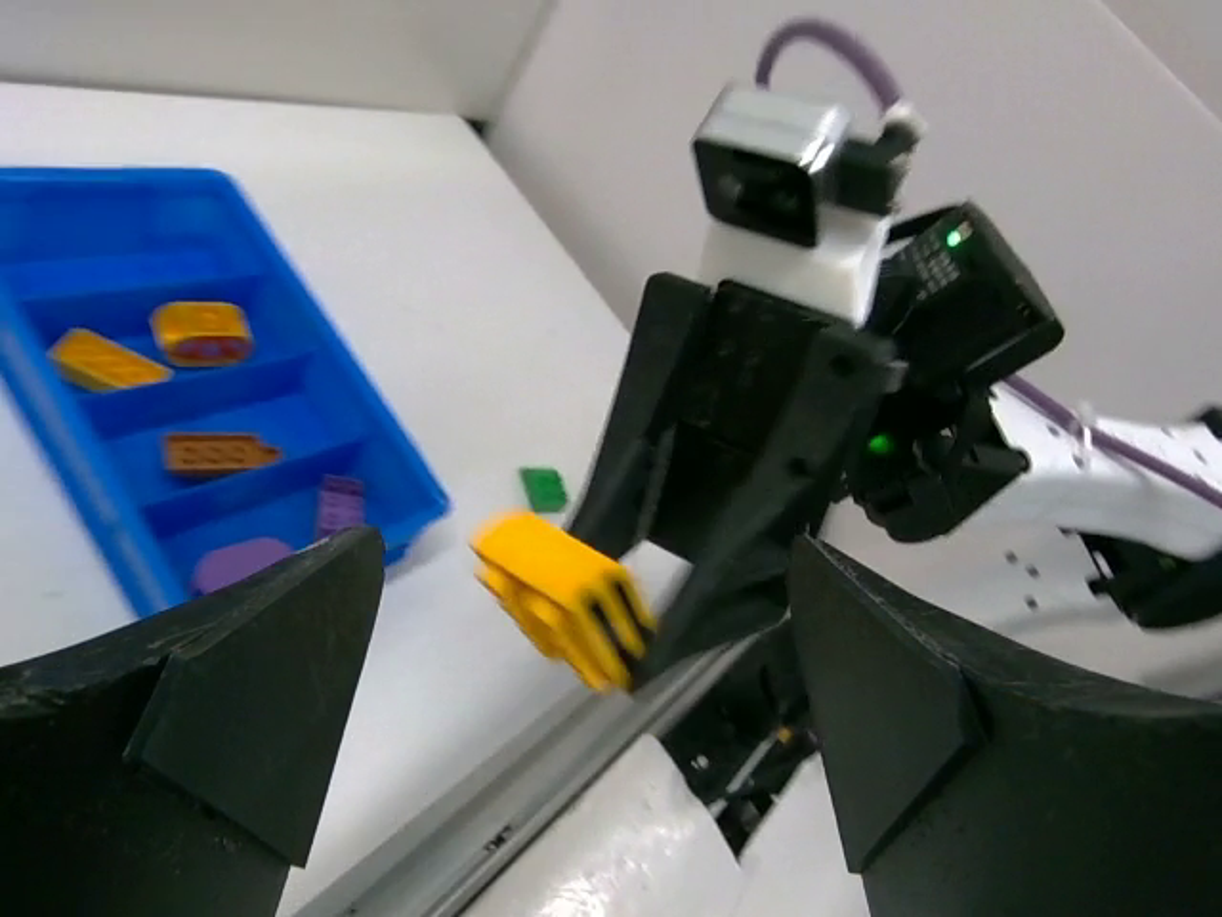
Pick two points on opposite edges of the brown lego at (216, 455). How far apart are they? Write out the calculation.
Real size ≈ 7.8 cm
Edge pixels: (165, 455), (279, 455)
Size in the image = 279 - 165 = 114 px
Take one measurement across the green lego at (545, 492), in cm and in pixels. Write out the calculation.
Real size ≈ 4.4 cm
Edge pixels: (538, 469), (552, 513)
Size in the image = √((552 - 538)² + (513 - 469)²) = 46 px
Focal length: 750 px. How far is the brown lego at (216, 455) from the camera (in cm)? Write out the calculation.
Depth = focal length · real size / size in the image = 750 · 7.8 / 114 = 51.3 cm
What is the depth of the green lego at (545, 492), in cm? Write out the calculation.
Depth = focal length · real size / size in the image = 750 · 4.4 / 46 = 71.7 cm
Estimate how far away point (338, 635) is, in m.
0.128
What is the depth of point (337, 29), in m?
0.788
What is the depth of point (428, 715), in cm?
54.2
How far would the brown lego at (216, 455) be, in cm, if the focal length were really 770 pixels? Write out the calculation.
Depth = focal length · real size / size in the image = 770 · 7.8 / 114 = 52.7 cm
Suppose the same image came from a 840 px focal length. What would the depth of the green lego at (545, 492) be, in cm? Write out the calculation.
Depth = focal length · real size / size in the image = 840 · 4.4 / 46 = 80.3 cm
